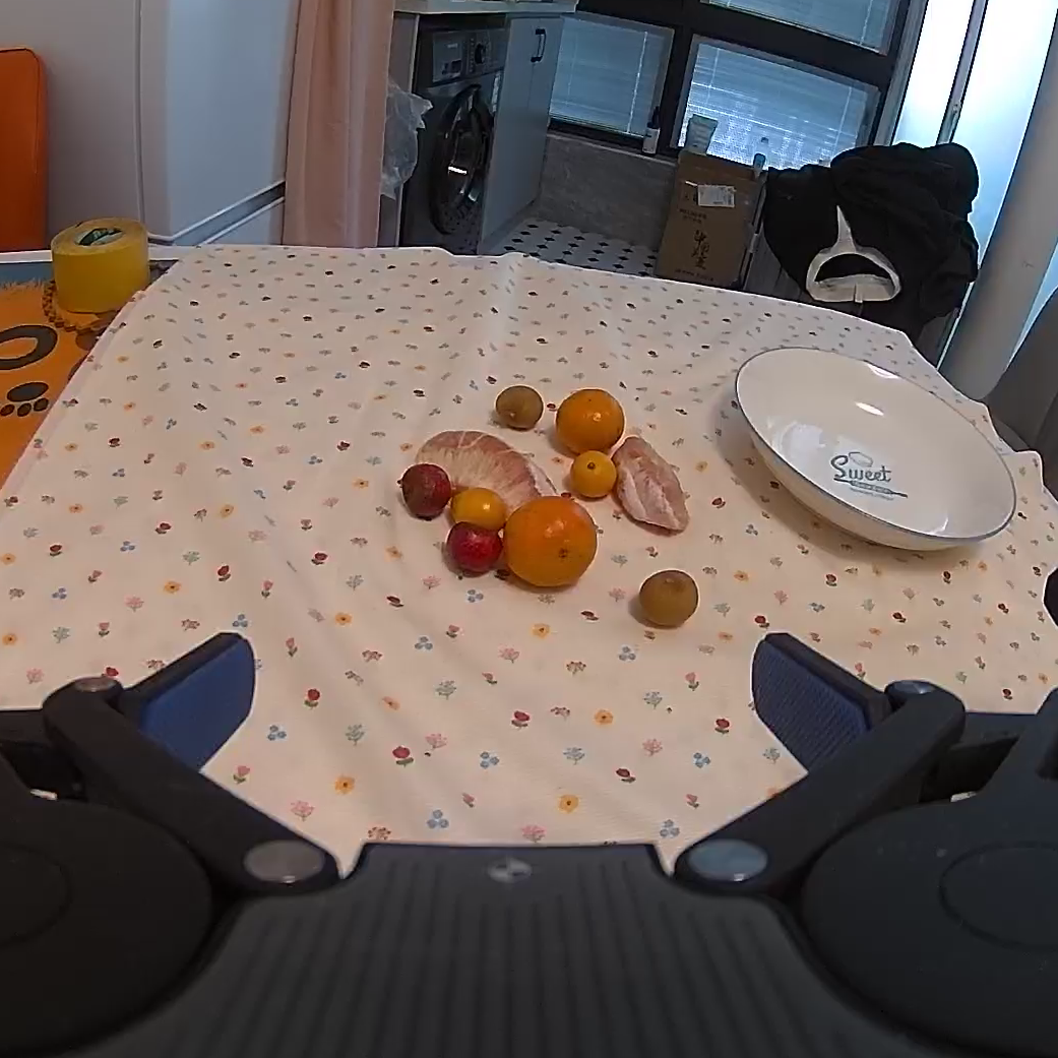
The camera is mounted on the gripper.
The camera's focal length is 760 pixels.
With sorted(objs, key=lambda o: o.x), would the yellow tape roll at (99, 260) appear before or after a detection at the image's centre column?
before
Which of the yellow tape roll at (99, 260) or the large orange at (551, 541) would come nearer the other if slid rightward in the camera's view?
the yellow tape roll
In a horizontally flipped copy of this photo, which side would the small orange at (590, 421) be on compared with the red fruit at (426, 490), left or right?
left
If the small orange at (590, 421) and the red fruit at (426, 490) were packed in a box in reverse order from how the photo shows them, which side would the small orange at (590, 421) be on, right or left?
left
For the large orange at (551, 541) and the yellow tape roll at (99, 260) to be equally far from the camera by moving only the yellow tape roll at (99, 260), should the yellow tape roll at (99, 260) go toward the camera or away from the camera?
toward the camera
